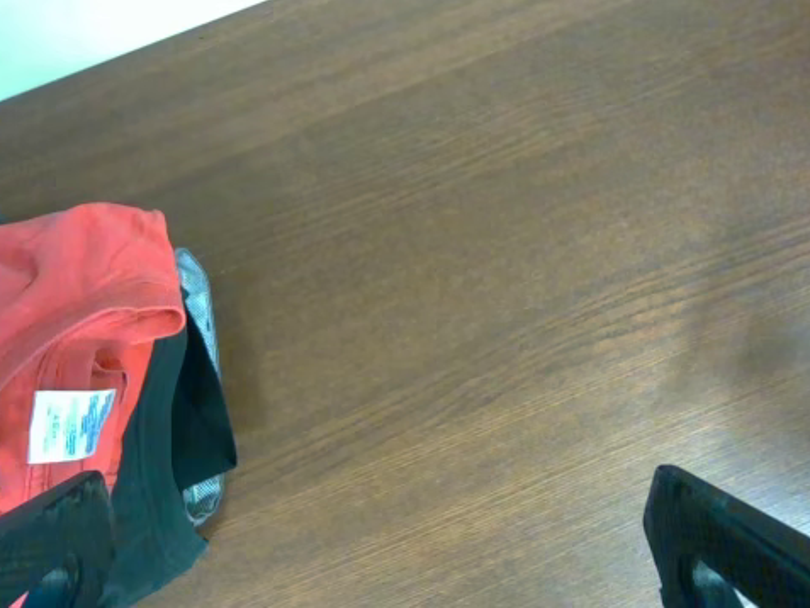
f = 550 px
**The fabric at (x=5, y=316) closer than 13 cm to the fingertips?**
no

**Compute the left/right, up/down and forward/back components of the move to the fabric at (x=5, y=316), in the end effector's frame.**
19.5 cm to the left, 5.9 cm down and 18.0 cm forward

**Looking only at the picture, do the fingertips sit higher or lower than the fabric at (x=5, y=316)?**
lower

